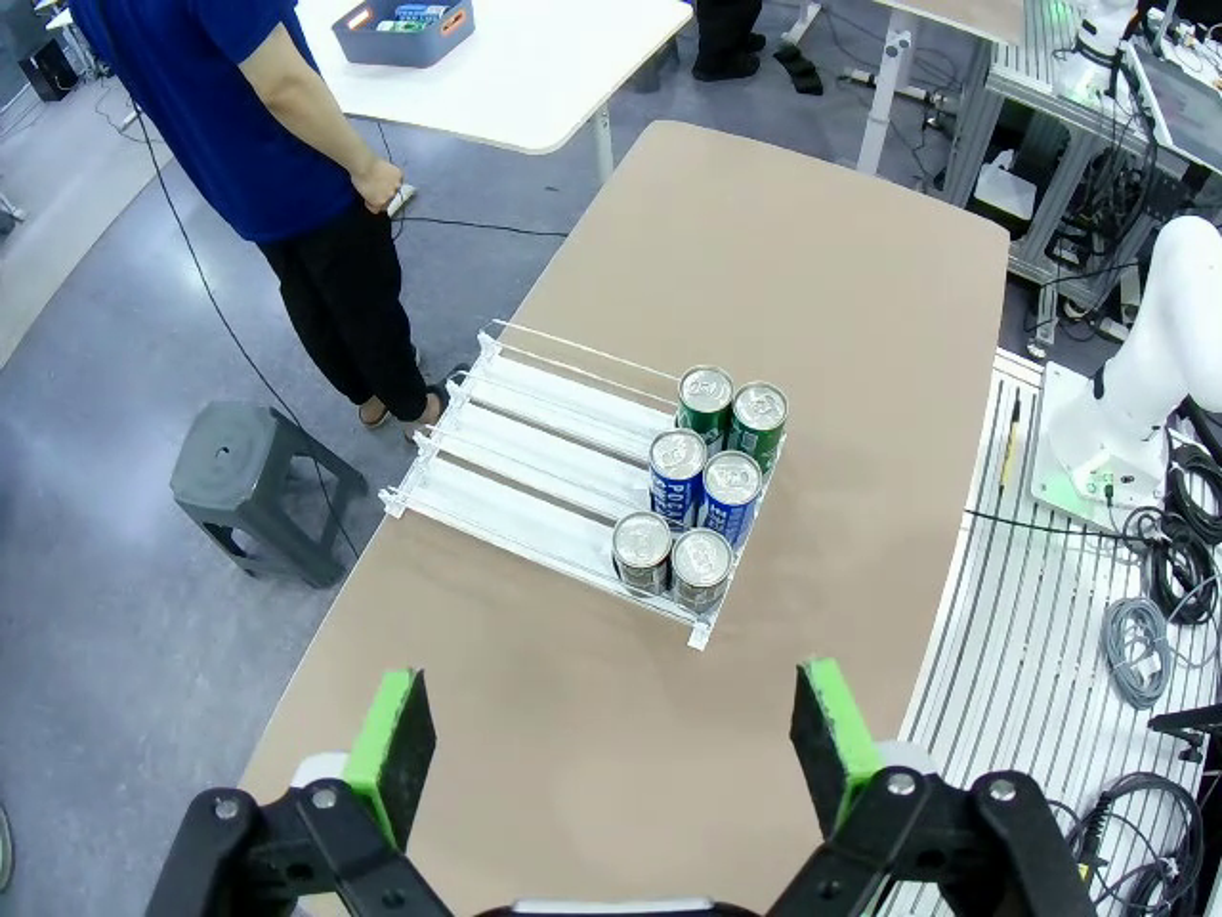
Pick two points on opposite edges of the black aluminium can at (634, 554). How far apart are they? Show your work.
True size ≈ 4.7 cm
Endpoints: (613, 554), (669, 554)
Size in pixels = 669 - 613 = 56 px
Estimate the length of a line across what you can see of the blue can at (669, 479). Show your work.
True size ≈ 4.3 cm
Endpoints: (652, 479), (701, 479)
Size in pixels = 701 - 652 = 49 px
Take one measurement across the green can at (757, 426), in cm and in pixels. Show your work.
True size ≈ 4.8 cm
Endpoints: (732, 422), (783, 430)
Size in pixels = sqrt((783 - 732)^2 + (430 - 422)^2) = 52 px
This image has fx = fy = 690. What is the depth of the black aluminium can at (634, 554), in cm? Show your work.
Distance = focal length * true size / size in pixels = 690 * 4.7 / 56 = 57.9 cm
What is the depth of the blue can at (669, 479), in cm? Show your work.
Distance = focal length * true size / size in pixels = 690 * 4.3 / 49 = 60.6 cm
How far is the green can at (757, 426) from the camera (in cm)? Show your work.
Distance = focal length * true size / size in pixels = 690 * 4.8 / 52 = 63.7 cm
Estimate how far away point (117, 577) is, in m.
1.676
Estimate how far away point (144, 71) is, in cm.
70.9
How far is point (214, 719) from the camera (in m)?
1.489
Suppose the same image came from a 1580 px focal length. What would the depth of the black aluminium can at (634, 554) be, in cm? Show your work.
Distance = focal length * true size / size in pixels = 1580 * 4.7 / 56 = 132.6 cm
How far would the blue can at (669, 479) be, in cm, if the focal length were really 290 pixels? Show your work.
Distance = focal length * true size / size in pixels = 290 * 4.3 / 49 = 25.4 cm
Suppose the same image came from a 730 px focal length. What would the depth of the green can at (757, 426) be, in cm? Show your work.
Distance = focal length * true size / size in pixels = 730 * 4.8 / 52 = 67.4 cm
